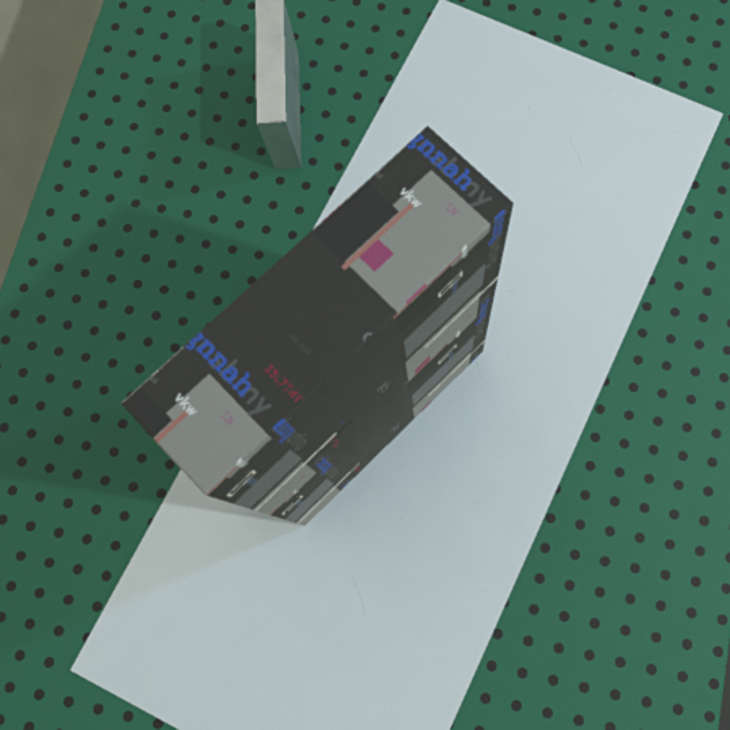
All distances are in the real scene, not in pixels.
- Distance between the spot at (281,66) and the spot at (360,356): 31 centimeters
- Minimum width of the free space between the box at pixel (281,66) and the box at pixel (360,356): 15 centimeters
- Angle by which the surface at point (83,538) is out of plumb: 90°
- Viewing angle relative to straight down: 15°
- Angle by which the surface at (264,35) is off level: 1°
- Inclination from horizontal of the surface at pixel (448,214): 0°
